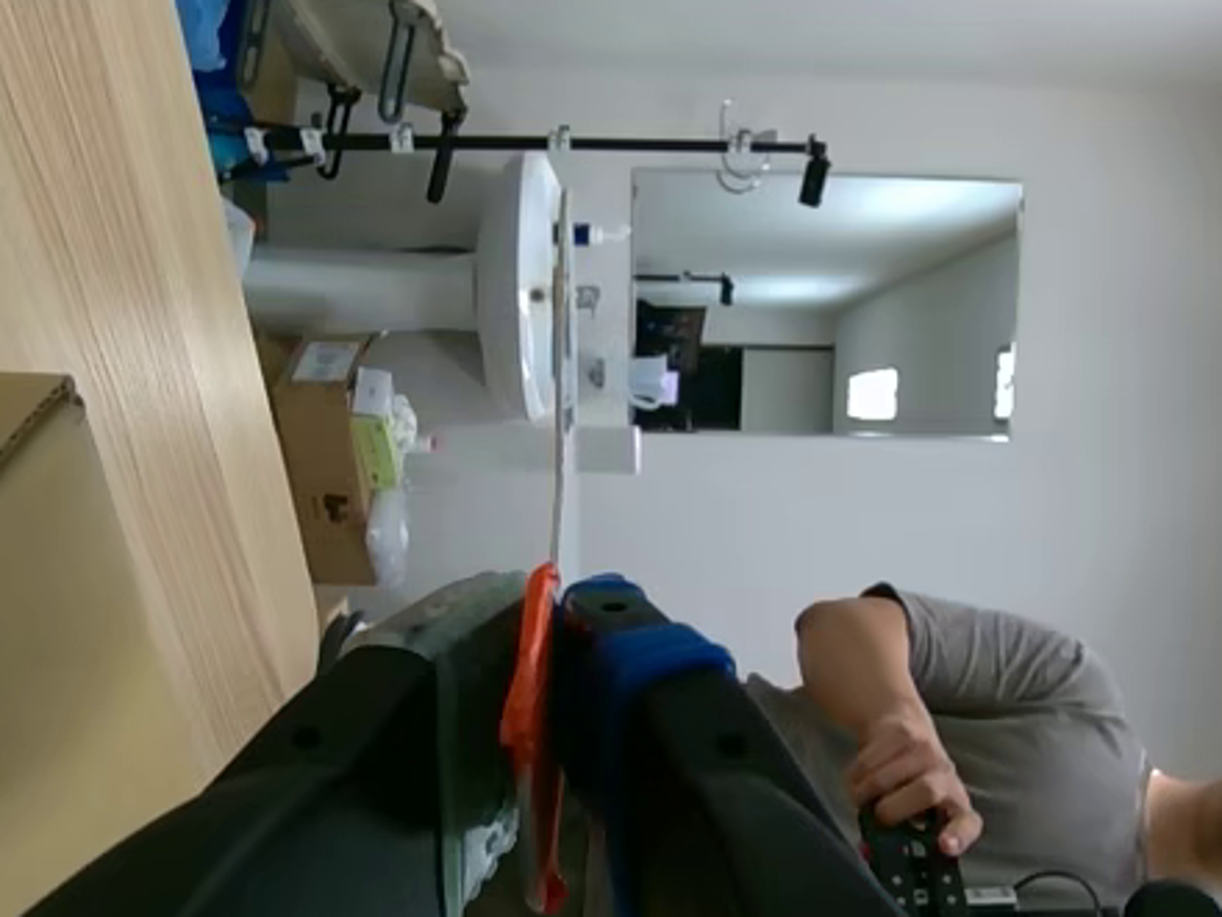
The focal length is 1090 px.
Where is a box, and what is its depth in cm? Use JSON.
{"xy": [312, 376], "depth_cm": 198.6}
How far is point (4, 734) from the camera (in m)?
0.127
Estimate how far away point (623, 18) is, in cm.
202.7
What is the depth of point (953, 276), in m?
2.555
